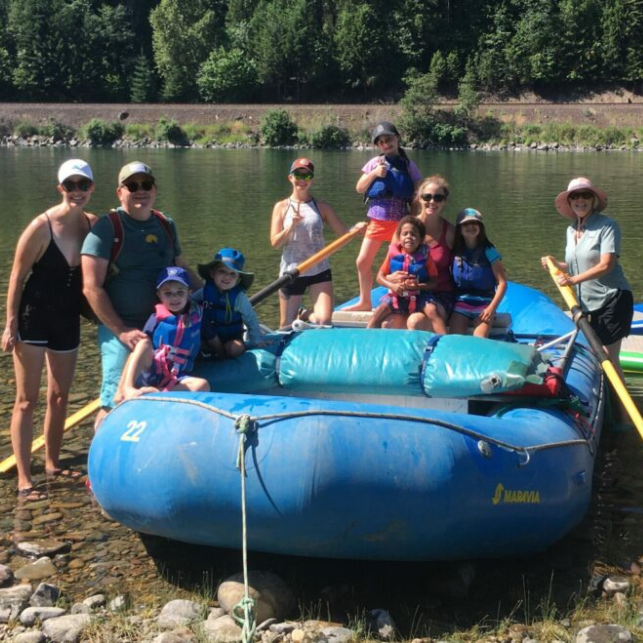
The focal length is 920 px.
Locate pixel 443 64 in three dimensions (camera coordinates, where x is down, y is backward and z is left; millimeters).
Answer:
(-19721, -70938, -9355)

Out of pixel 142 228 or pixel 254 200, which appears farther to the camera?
pixel 254 200

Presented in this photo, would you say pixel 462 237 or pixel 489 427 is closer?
pixel 489 427

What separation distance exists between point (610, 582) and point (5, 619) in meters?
2.89

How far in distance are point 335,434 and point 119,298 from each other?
5.66ft

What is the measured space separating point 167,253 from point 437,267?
197 centimetres

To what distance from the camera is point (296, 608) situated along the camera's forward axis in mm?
4383

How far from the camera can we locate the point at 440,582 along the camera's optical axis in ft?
15.0

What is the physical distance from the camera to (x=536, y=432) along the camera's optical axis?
4.77m

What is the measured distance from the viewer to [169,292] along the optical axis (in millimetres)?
5137

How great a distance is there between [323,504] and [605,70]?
67945 millimetres

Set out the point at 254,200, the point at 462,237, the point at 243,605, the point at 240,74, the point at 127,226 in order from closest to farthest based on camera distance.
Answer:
1. the point at 243,605
2. the point at 127,226
3. the point at 462,237
4. the point at 254,200
5. the point at 240,74

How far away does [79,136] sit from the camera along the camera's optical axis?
6097 cm

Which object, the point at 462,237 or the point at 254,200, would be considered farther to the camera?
the point at 254,200

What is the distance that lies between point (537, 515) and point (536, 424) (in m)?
0.51

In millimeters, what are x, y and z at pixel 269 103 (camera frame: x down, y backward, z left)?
(-17029, -72188, 4049)

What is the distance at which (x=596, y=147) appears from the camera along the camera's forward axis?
165 ft

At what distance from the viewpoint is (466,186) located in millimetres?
28125

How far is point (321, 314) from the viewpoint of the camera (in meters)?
7.21

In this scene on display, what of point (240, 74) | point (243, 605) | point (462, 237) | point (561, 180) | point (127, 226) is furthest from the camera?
point (240, 74)

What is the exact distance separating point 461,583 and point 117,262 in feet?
8.29

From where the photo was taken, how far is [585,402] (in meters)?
5.66

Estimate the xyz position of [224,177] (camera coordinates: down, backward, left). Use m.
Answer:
(-5.05, -32.50, 3.41)
